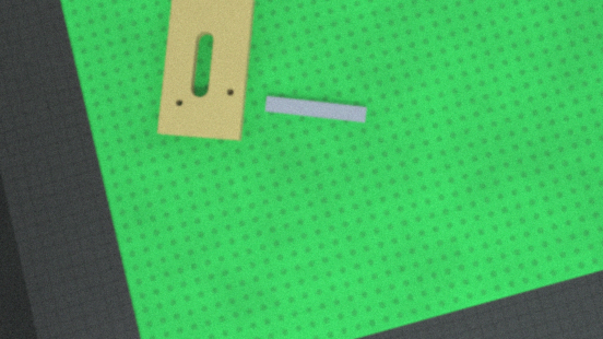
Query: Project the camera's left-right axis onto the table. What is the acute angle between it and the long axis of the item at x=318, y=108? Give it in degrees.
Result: 7
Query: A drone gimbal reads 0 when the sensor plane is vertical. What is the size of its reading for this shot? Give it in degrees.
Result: 84
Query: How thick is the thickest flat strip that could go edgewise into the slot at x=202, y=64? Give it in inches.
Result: 0.6
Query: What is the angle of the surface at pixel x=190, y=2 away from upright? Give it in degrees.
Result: 90
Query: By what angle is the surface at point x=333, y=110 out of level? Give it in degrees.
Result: 0
